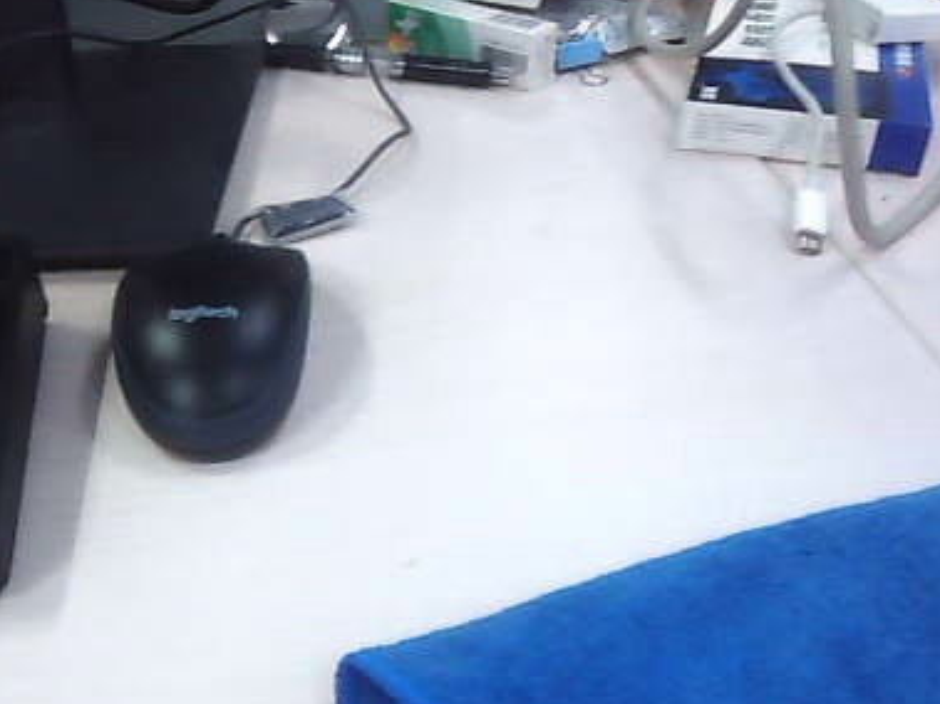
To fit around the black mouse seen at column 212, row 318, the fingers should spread 2.3 in.
